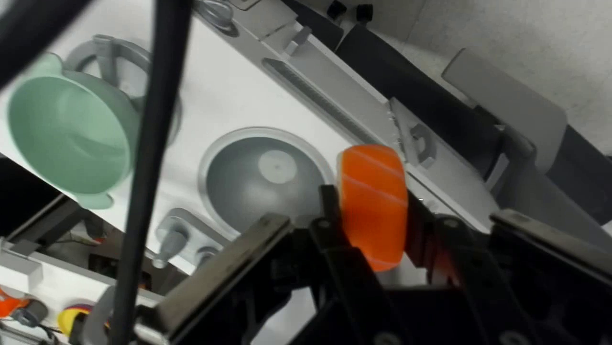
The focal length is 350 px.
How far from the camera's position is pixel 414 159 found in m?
0.506

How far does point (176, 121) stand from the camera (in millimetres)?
370

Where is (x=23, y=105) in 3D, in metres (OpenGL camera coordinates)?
(-0.255, 0.061, -0.318)

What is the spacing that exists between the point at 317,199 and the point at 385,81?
0.411m

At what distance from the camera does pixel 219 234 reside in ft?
1.475

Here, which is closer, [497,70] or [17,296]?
[497,70]

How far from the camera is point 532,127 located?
554mm

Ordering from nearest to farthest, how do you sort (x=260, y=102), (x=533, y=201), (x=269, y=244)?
(x=269, y=244) < (x=260, y=102) < (x=533, y=201)

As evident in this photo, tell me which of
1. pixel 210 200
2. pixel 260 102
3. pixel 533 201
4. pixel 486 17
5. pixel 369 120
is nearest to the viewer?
pixel 260 102

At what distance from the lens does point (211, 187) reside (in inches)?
16.19

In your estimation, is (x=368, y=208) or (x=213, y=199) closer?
(x=368, y=208)

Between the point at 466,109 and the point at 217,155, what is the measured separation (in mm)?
565

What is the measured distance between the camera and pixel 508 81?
0.527 metres

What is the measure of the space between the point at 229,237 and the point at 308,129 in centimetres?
18.5

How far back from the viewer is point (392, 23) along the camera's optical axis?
1.138 m

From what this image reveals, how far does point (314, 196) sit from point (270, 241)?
0.971 ft

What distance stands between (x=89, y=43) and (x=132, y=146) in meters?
0.126

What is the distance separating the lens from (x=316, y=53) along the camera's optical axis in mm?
546

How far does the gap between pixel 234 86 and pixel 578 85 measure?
4.125 ft

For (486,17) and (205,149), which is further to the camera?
(486,17)

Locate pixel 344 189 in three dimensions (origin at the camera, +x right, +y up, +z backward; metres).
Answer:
(0.016, -0.007, -0.147)

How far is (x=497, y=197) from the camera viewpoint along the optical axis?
723 mm

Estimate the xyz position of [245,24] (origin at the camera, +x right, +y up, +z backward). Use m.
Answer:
(-0.070, 0.176, -0.415)
